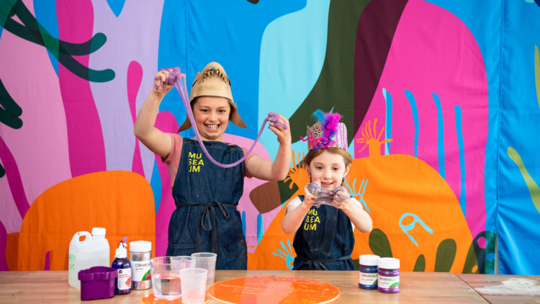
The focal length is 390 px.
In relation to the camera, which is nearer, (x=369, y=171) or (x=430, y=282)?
(x=430, y=282)

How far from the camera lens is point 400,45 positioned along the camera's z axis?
9.27 ft

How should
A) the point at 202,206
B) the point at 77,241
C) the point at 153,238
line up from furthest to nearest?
the point at 153,238 → the point at 202,206 → the point at 77,241

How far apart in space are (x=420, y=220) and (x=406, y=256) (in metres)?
0.27

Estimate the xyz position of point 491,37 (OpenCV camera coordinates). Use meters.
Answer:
(1.56, -0.81, 2.78)

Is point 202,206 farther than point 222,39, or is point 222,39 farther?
point 222,39

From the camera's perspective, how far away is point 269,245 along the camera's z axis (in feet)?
9.14

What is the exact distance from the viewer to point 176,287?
3.92 ft

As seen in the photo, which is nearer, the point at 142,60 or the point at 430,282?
the point at 430,282

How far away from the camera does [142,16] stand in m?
2.84

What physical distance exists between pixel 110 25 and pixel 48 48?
18.5 inches

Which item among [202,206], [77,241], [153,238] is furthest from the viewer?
[153,238]

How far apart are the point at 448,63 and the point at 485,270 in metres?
1.48

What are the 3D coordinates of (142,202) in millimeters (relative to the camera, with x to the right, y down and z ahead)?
(-905, 354, 2789)

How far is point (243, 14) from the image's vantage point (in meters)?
2.84

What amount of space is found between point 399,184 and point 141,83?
1.98m

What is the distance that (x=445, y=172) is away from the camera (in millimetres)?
2791

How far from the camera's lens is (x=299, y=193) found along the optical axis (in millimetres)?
2811

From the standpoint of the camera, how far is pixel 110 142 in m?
2.83

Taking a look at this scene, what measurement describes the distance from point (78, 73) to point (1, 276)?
1.76m

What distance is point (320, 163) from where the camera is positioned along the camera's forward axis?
186cm

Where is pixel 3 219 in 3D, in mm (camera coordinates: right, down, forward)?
(-1889, 477, 2789)

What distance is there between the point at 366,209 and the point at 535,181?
1.17 m
